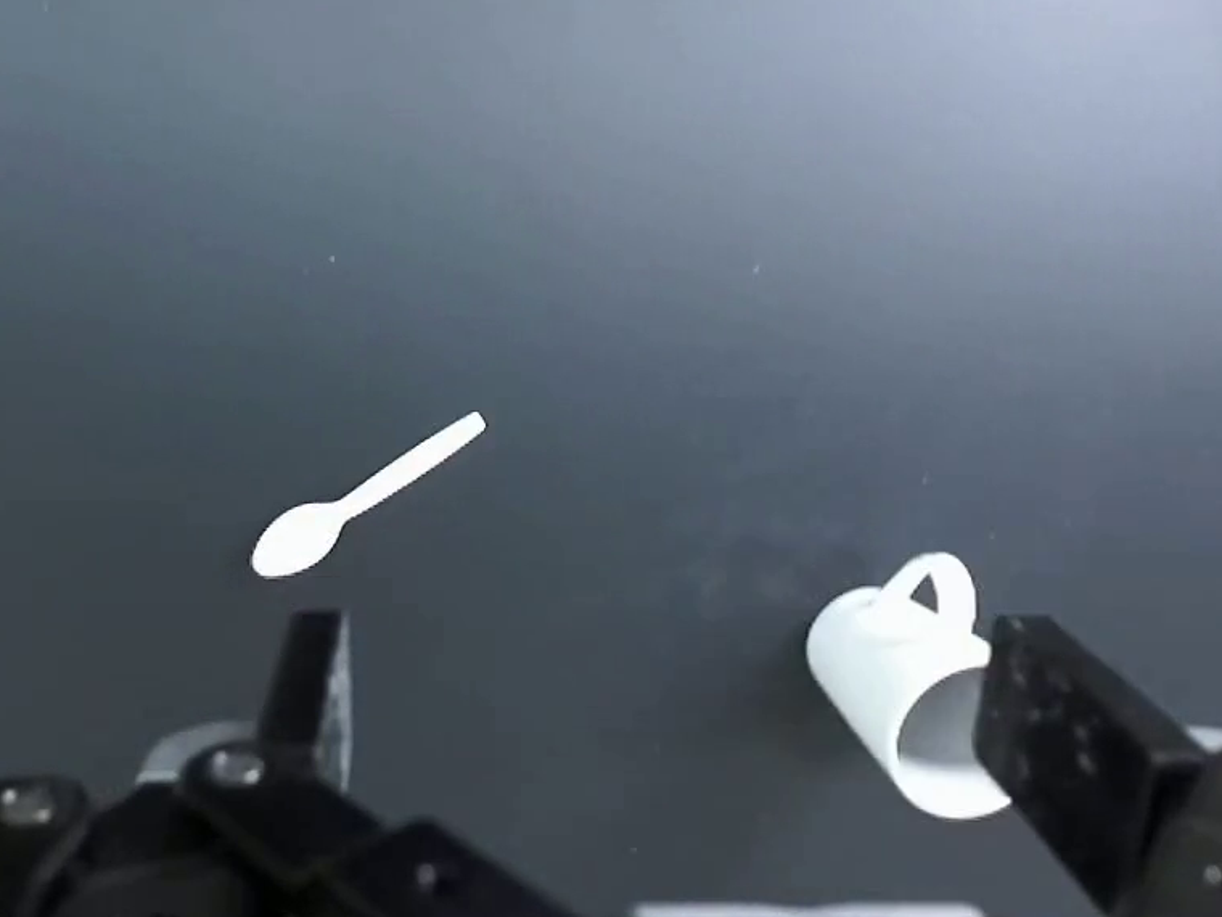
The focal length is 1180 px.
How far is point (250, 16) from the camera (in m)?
0.58
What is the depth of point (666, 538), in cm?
66.8
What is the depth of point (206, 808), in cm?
11.0
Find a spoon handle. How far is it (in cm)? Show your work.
Location: (468, 427)
Endpoints: (340, 513), (483, 417)
Span in pixels = √((483 − 340)² + (513 − 417)²) = 172 px
True span ≈ 9.4 cm
Distance from the camera = focal length × true span / span in pixels = 1180 × 9.4 / 172 = 64.5 cm
